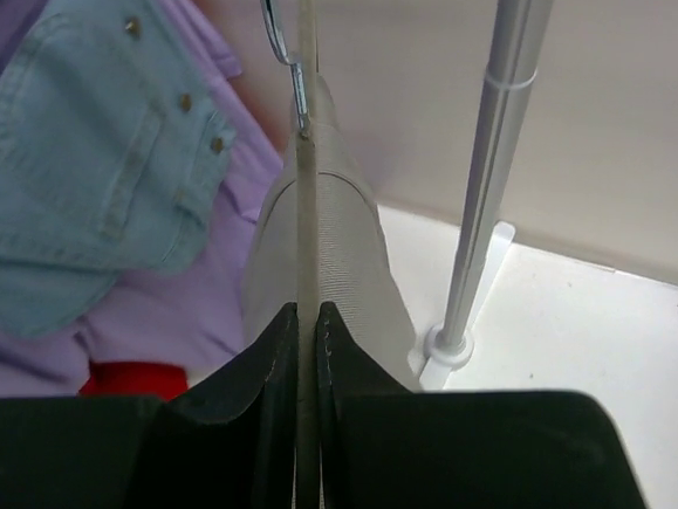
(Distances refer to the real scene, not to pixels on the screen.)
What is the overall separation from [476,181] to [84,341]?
0.37m

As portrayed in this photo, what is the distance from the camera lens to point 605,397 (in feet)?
1.81

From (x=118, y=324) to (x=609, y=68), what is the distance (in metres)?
0.51

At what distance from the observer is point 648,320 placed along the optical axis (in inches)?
23.11

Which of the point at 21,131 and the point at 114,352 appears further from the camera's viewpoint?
the point at 114,352

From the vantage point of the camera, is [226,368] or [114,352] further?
[114,352]

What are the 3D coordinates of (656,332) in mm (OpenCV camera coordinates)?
(395, 98, 580)

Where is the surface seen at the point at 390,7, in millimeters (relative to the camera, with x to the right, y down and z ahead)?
(48, -231, 430)

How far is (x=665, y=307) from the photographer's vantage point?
59.3cm

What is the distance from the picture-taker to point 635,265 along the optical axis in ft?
2.00

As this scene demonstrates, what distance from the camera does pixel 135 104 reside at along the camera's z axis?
13.92 inches

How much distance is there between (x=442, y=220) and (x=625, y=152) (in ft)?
0.83

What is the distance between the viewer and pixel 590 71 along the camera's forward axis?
0.41 m

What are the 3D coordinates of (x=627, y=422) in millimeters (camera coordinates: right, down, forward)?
(332, 194, 537)

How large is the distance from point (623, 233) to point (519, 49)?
1.561 feet

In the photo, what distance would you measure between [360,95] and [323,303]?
0.45 m

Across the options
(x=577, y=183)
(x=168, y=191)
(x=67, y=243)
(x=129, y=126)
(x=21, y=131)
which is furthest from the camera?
(x=577, y=183)

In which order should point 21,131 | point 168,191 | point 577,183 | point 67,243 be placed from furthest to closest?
point 577,183
point 168,191
point 67,243
point 21,131

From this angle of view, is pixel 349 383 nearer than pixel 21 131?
Yes

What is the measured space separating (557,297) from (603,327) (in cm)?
6.3

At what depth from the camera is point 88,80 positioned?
310 millimetres

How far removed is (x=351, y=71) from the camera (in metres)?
0.51

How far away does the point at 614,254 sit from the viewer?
611 millimetres
